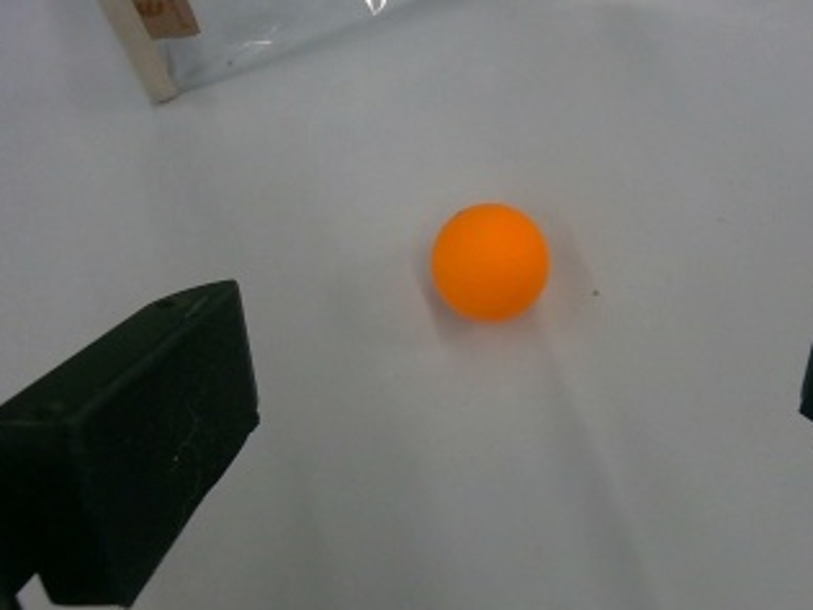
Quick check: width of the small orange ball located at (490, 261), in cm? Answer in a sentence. The small orange ball located at (490, 261) is roughly 3.9 centimetres across.
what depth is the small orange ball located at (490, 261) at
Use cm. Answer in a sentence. The z-distance from the camera to the small orange ball located at (490, 261) is 17.7 centimetres.
